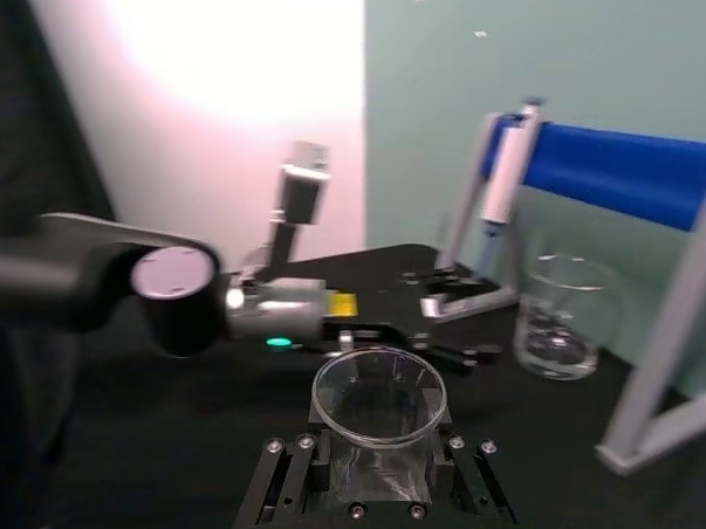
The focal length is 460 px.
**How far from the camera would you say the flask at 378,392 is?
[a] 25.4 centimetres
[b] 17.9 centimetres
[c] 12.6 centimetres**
b

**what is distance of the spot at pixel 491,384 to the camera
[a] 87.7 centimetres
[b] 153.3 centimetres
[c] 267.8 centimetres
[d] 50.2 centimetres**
d

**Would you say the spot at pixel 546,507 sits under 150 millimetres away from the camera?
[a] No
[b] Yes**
a

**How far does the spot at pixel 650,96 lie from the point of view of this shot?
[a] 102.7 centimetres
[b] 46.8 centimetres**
b

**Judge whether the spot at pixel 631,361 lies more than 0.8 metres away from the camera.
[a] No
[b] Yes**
a

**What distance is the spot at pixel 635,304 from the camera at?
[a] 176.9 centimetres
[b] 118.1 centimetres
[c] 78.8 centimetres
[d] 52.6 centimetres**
d

